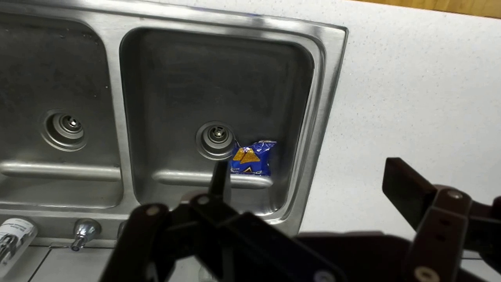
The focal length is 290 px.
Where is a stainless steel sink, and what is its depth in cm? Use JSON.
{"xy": [112, 55], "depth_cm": 50.7}
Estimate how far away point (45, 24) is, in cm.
58.3
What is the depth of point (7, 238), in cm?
60.8
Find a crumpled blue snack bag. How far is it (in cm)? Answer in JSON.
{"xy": [256, 163], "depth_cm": 71.2}
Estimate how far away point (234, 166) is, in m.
0.71
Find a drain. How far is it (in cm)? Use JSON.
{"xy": [215, 140], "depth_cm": 79.0}
